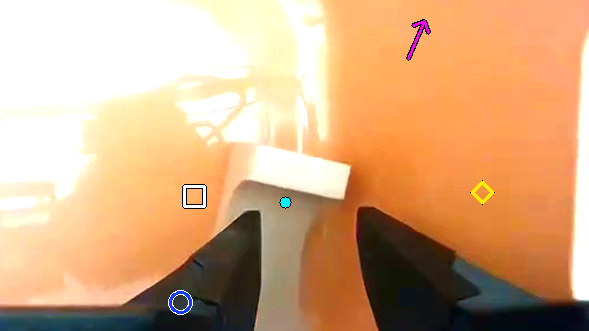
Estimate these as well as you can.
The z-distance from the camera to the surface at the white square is 0.114 metres.
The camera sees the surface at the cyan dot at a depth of 0.117 metres.
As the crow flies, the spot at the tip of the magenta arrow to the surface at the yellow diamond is 0.045 metres.
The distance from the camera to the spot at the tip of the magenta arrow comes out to 0.098 metres.
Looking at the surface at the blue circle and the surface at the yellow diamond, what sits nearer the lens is the surface at the blue circle.
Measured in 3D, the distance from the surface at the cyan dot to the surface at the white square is 0.028 metres.
